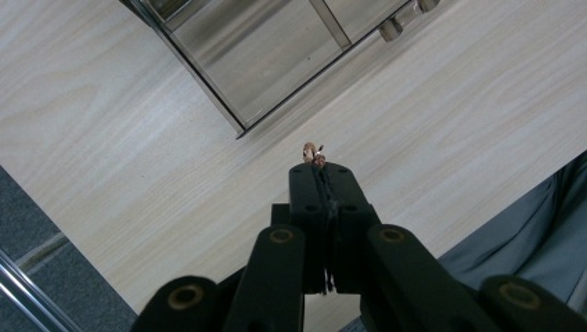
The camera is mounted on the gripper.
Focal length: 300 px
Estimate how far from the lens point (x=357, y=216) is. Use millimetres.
79 millimetres
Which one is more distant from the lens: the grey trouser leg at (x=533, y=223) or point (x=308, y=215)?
the grey trouser leg at (x=533, y=223)
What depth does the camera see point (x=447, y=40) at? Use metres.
0.201 metres
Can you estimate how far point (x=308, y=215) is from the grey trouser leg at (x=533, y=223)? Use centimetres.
29.5 centimetres
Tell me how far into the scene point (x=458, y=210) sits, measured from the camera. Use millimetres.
214 millimetres
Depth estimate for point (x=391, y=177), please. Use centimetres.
20.9 centimetres
